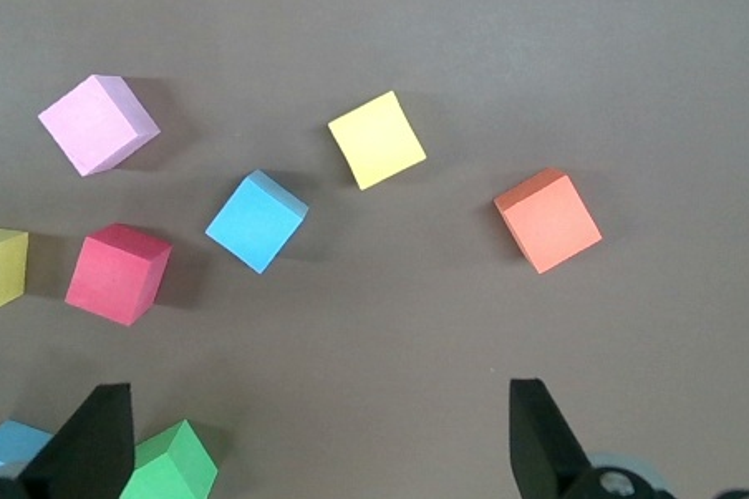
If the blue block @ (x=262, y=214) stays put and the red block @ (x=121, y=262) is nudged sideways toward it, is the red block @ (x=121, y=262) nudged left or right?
right
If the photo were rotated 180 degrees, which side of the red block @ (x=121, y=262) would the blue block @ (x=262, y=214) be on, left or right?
left
